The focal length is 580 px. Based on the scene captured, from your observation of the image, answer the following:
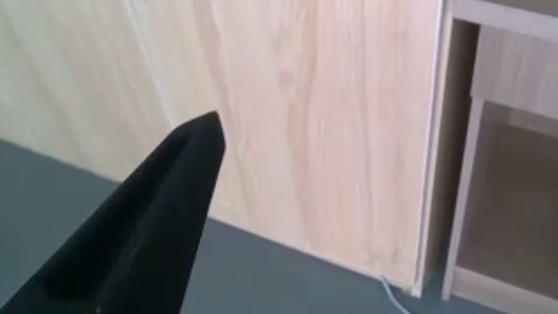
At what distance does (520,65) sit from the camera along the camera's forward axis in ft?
1.922

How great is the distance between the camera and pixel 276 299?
110.8 centimetres

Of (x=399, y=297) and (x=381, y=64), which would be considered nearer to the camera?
(x=381, y=64)

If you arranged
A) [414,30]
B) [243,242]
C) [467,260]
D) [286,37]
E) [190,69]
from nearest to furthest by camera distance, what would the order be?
[414,30] < [286,37] < [190,69] < [467,260] < [243,242]

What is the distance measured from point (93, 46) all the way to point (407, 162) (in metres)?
0.497

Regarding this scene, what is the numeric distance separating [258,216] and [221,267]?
0.527 feet

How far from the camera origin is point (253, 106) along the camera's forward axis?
84.5 centimetres

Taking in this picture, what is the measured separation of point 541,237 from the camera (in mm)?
978

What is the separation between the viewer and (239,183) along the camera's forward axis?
102.0 cm

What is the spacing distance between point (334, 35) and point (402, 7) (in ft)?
0.330

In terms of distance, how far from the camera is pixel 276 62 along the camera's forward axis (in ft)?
2.480

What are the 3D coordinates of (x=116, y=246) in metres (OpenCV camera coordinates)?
(-0.025, 0.014, 0.101)

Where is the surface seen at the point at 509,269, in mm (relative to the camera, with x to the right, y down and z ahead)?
(395, 194, 956)

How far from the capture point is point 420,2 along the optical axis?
1.918ft

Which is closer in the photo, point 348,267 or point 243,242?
point 348,267

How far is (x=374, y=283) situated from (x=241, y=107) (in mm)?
453

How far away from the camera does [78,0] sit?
0.869 metres

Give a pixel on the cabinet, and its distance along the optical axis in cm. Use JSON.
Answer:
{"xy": [304, 20], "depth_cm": 67.9}
